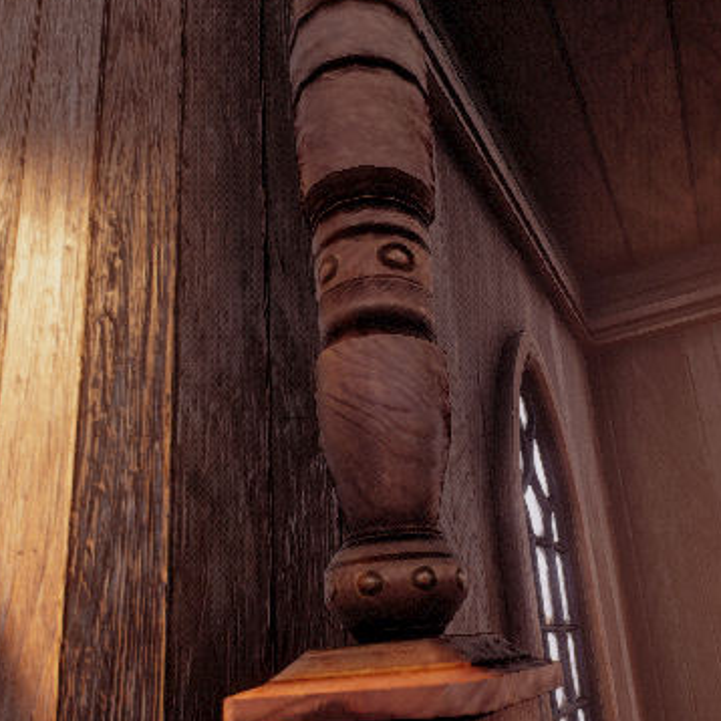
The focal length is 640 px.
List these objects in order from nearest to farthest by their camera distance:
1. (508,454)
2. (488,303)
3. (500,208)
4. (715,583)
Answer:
(508,454)
(488,303)
(500,208)
(715,583)

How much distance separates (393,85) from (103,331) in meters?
0.66

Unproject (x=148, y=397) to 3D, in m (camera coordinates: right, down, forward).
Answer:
(-0.34, 0.07, 1.10)

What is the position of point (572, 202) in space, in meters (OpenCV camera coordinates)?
(1.38, -0.99, 4.18)

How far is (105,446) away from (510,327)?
229 cm

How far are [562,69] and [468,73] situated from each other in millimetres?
498

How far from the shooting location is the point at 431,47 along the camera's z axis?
8.80 ft

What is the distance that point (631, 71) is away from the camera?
3.30 metres

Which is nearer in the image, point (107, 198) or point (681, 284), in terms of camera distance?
point (107, 198)

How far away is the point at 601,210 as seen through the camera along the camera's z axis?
168 inches

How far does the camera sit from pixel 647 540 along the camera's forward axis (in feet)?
13.6

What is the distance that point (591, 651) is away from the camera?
2.79 meters

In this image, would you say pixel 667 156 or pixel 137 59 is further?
pixel 667 156

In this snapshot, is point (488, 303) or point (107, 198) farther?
point (488, 303)

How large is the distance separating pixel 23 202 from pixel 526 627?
6.00 ft

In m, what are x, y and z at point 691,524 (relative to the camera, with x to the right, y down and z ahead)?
(2.26, 1.11, 4.02)

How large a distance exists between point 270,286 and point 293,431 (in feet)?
1.01

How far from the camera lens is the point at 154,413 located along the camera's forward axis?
108 cm

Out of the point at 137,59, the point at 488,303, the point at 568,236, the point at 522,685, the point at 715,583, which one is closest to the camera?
the point at 522,685

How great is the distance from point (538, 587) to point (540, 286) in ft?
6.74

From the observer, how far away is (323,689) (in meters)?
0.74

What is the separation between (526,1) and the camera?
118 inches

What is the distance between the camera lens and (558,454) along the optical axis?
3.13 metres
